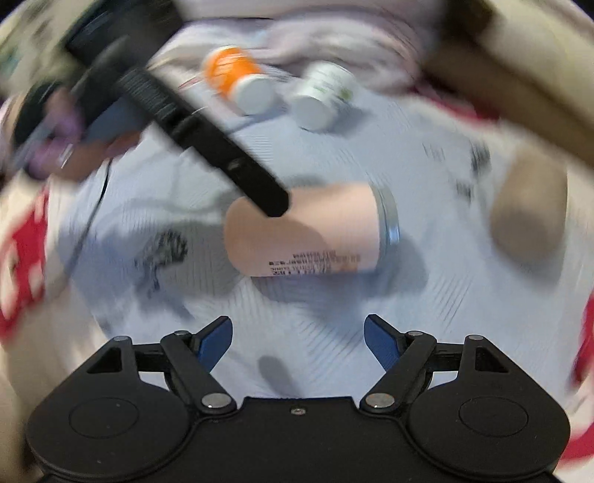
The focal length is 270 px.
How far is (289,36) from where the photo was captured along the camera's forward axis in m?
0.350

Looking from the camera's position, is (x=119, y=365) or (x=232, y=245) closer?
(x=119, y=365)

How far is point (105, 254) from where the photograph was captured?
0.250 m

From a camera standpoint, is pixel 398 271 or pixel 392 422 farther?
pixel 398 271

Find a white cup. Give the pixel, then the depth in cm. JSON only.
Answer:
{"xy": [323, 92], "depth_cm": 27.0}

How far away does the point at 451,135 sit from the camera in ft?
0.979

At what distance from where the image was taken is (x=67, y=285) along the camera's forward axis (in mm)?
233

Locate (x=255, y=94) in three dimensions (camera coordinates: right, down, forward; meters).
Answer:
(-0.051, -0.204, 0.300)

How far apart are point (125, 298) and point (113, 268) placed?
0.139 ft

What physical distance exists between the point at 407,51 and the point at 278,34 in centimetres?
21.8

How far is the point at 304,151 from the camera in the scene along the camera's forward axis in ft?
0.972

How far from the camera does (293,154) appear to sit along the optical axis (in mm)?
295

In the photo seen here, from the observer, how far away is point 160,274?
0.760 ft

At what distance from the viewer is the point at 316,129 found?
0.293m

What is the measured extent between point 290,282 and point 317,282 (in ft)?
0.070

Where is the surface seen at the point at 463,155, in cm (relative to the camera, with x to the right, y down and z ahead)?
(20.5, -12.7, 27.9)

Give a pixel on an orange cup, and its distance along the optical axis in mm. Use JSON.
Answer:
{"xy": [237, 78], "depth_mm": 297}

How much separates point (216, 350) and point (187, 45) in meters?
0.605

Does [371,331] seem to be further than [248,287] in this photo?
No
